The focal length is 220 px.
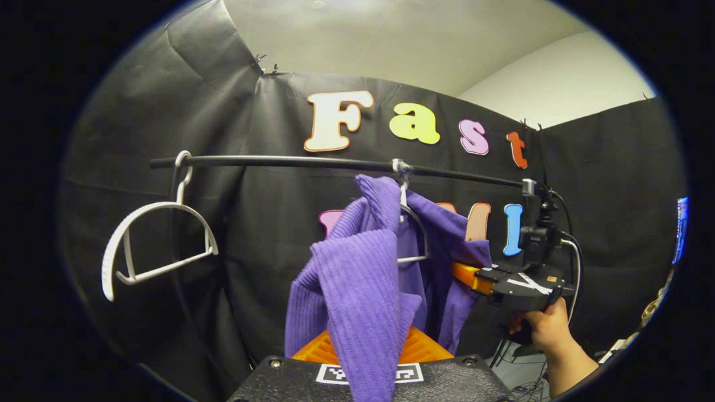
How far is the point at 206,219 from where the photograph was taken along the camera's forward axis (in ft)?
1.574

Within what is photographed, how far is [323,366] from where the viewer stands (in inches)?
2.67

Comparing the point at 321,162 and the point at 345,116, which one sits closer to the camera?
the point at 321,162

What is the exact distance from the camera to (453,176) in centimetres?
38.9

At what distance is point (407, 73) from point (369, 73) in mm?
411

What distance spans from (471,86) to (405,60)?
0.911 m

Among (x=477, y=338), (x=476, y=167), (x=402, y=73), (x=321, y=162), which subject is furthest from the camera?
(x=402, y=73)

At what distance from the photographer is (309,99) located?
768 mm

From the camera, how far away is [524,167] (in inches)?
36.74

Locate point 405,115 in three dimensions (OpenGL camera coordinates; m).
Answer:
(0.201, 0.422, -0.827)

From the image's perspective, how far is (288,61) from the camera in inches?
63.80

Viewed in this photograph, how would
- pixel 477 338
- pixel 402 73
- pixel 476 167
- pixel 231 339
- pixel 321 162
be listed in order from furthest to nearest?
pixel 402 73 > pixel 476 167 > pixel 477 338 > pixel 231 339 > pixel 321 162

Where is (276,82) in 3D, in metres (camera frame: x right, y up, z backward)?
(-0.379, 0.612, -0.773)

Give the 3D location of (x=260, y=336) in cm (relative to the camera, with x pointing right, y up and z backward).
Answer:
(-35.4, -53.1, -54.1)

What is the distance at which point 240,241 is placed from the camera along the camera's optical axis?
0.608 m

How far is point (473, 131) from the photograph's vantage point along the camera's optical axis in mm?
889

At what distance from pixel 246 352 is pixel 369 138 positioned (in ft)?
3.426

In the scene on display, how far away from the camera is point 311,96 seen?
77.2cm

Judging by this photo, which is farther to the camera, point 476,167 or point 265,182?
point 476,167

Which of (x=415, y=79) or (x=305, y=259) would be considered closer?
(x=305, y=259)

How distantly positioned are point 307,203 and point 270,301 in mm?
399

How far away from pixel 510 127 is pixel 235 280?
163.3 centimetres

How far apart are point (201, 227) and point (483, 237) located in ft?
3.318
